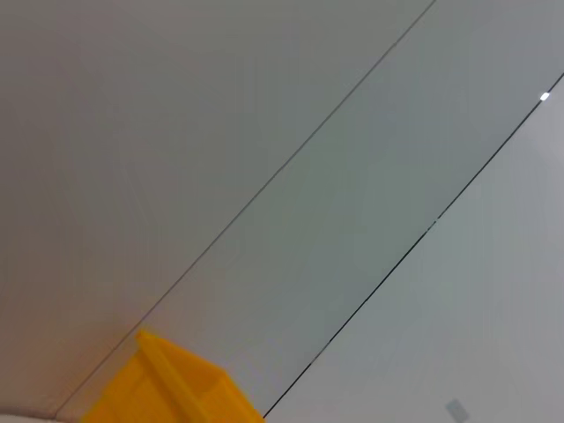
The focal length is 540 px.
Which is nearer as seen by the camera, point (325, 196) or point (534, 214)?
point (325, 196)

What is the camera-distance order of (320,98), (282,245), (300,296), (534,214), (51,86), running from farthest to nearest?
1. (534,214)
2. (300,296)
3. (282,245)
4. (320,98)
5. (51,86)

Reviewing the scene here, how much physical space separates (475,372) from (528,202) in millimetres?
270

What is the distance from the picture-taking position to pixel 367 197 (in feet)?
2.173

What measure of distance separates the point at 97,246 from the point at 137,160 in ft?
0.248

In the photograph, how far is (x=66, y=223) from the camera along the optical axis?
1.253ft

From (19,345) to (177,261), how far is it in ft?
0.462

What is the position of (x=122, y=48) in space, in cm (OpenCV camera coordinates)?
(-9.6, -10.4, 33.8)

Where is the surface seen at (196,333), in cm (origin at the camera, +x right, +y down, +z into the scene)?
(-8.4, 12.8, 57.2)

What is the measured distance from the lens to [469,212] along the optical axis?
84.8 cm

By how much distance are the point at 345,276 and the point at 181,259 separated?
1.050 feet

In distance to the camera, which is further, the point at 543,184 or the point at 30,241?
the point at 543,184

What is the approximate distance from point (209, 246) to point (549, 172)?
0.589 meters

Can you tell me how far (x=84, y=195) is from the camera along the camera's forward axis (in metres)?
0.378

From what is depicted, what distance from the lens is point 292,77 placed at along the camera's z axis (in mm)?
455

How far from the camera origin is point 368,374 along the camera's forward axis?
80.6cm

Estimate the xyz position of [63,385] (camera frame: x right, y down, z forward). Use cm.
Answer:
(-18.6, 15.1, 47.6)

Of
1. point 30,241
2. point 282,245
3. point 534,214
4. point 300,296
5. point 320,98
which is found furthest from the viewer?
point 534,214

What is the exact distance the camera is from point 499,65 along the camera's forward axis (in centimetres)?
70.5

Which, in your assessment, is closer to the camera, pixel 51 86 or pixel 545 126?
pixel 51 86

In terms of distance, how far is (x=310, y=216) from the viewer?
598 millimetres

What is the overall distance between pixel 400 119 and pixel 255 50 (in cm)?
25.6

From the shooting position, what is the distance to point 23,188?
345mm
